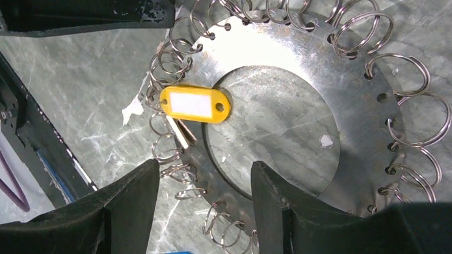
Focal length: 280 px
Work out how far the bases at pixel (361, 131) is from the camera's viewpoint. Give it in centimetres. approximately 13.3 centimetres
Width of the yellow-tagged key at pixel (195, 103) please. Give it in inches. approximately 0.9 inches
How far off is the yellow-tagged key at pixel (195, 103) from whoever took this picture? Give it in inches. approximately 7.0 inches
